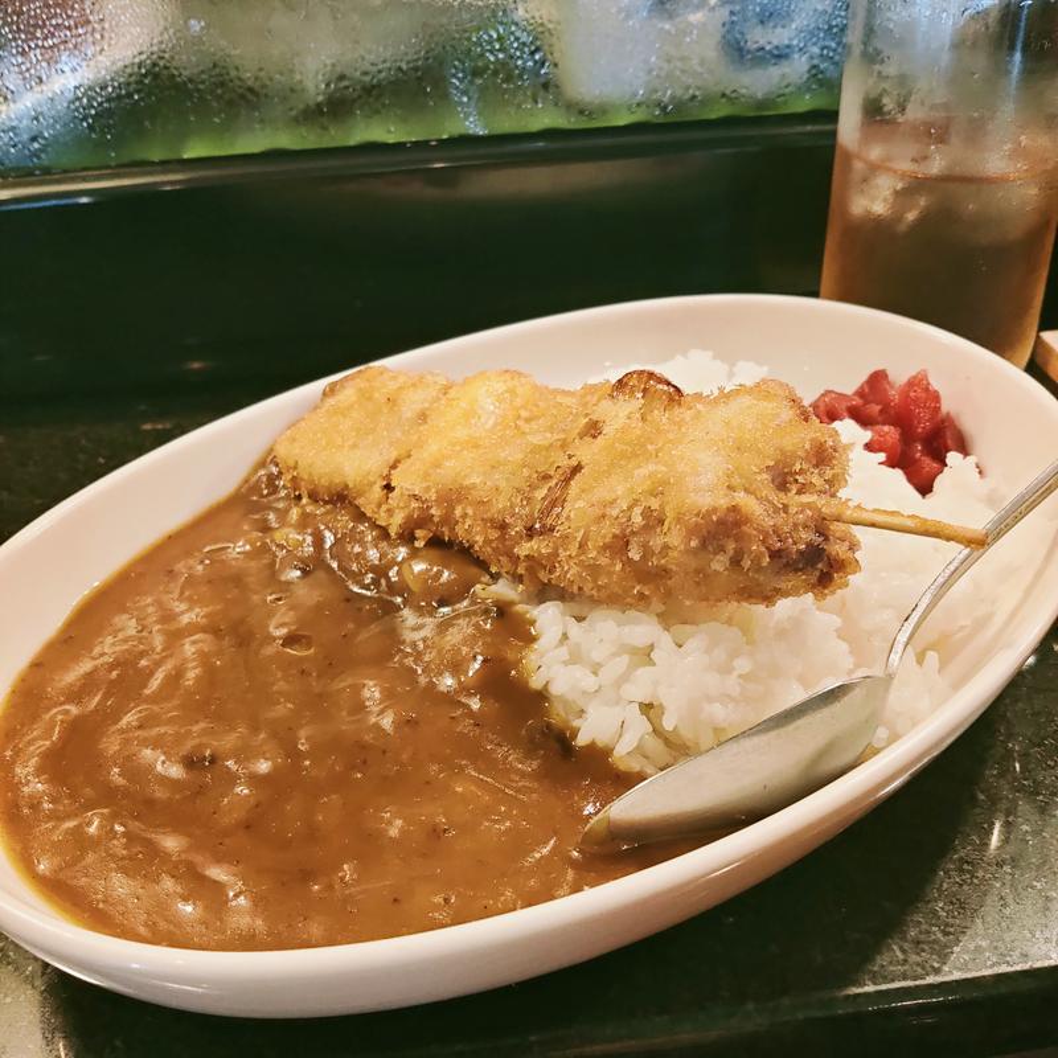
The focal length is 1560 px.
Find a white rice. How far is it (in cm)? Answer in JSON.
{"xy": [759, 644], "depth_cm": 29.8}
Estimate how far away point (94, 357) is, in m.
0.421
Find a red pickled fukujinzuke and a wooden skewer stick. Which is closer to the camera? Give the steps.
Red pickled fukujinzuke: pixel (899, 423), depth ≈ 34.8 cm
Wooden skewer stick: pixel (902, 523), depth ≈ 27.1 cm
Depths: 27.1 < 34.8
Answer: wooden skewer stick
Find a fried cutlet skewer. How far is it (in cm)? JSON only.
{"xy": [590, 479], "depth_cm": 29.9}
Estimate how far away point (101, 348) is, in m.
0.420
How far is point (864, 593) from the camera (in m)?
0.310
